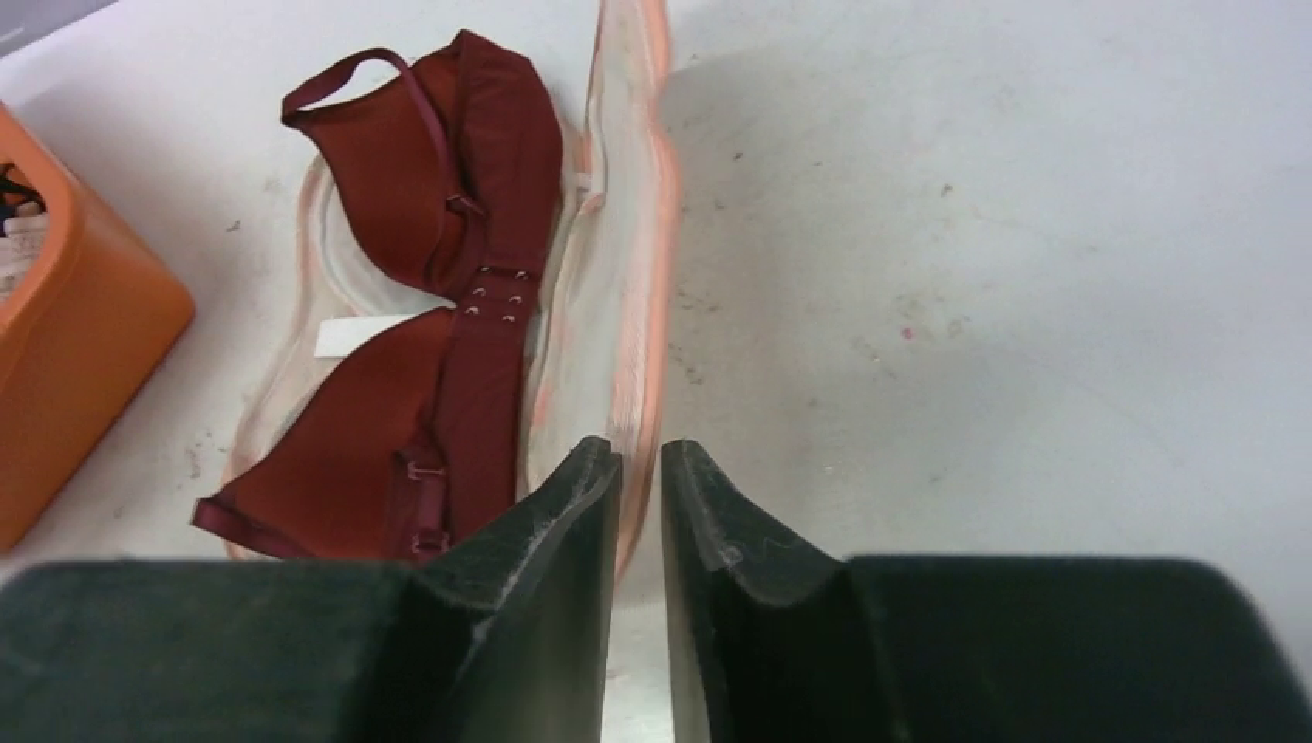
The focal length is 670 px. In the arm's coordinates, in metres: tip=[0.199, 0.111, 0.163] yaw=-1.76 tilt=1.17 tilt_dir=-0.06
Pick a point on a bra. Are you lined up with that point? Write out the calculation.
Bra: at (384, 479)
Going straight down, the gripper lands at: (747, 509)
Error right in the image ~ -0.167 m
Error up in the image ~ 0.015 m
Image right, in the arm's axes = (cos(yaw), sin(yaw)) = (cos(-1.76), sin(-1.76)) = (-0.188, -0.982)
Image up, in the arm's axes = (-sin(yaw), cos(yaw)) = (0.982, -0.188)
Move = error right * image right + error up * image up = -0.167 * (-0.188, -0.982) + 0.015 * (0.982, -0.188) = (0.046, 0.161) m
Goal = tip + move = (0.199, 0.111) + (0.046, 0.161) = (0.245, 0.272) m
Distance to move = sqrt(0.046**2 + 0.161**2) = 0.167 m
Lined up (within 0.02 m)? 0.167 >= 0.02, so no
